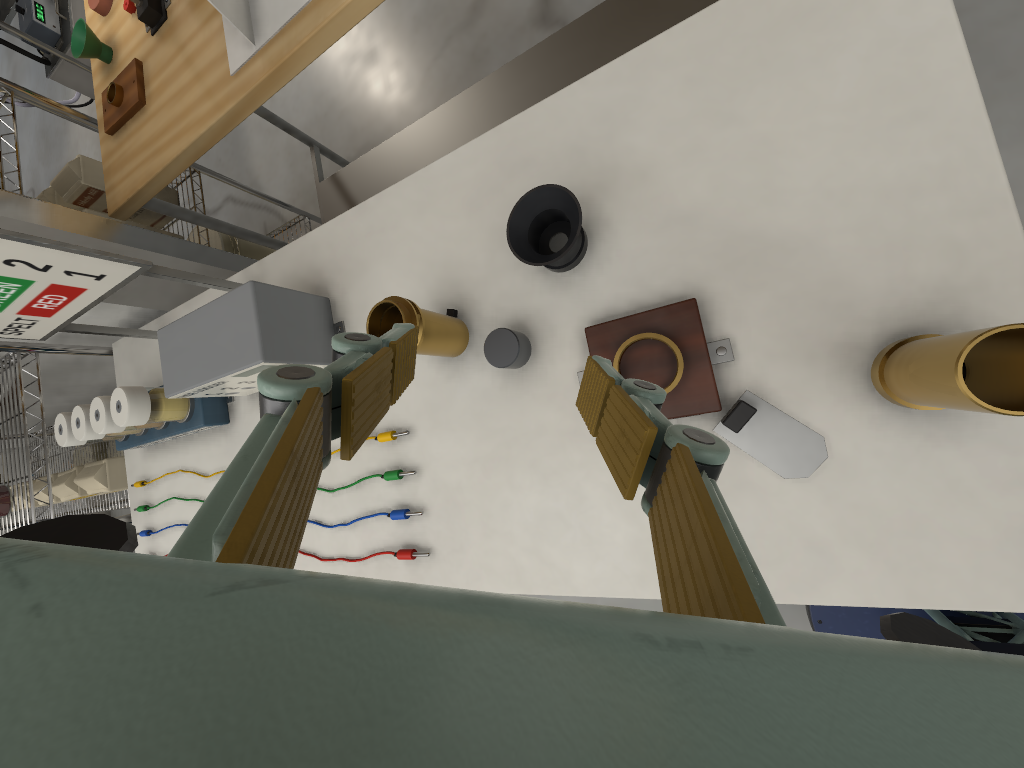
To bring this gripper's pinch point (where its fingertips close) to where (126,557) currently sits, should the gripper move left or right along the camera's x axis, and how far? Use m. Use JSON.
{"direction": "left", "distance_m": 0.023}

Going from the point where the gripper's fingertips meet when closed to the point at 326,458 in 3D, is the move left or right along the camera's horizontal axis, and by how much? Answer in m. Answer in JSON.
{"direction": "left", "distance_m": 0.058}

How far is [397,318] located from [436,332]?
54mm

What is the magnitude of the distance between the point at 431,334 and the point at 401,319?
0.173 ft

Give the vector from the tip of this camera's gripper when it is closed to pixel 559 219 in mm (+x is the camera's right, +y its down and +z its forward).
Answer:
(63, -193, 242)

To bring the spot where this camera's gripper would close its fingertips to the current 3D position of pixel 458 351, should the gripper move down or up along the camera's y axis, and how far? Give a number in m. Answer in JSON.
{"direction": "up", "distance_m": 0.042}

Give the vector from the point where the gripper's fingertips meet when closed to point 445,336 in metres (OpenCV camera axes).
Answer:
(-0.077, -0.057, 0.268)

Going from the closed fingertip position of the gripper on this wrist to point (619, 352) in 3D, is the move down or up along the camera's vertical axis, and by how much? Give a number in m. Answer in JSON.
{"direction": "up", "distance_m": 0.031}

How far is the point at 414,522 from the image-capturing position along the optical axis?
1.851 feet

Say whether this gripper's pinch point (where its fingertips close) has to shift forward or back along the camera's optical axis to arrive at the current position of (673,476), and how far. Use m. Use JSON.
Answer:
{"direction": "back", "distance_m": 0.083}

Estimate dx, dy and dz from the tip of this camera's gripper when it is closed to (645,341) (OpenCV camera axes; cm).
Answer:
(15.1, -4.3, 20.4)

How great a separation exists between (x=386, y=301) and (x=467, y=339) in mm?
133

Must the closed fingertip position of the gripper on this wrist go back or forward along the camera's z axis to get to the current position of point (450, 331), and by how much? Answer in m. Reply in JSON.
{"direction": "forward", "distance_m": 0.277}

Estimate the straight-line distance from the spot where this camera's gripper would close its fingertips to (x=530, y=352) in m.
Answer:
0.280

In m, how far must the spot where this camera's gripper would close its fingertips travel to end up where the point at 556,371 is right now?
0.274

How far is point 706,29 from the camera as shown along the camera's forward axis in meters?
0.392

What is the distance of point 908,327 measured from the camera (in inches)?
12.92

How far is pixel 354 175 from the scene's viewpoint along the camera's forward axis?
1494 mm

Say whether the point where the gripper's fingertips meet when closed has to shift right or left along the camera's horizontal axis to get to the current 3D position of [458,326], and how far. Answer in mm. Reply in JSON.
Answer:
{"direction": "left", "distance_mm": 65}

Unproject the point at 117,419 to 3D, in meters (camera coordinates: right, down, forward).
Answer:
(-0.701, 0.063, 0.660)
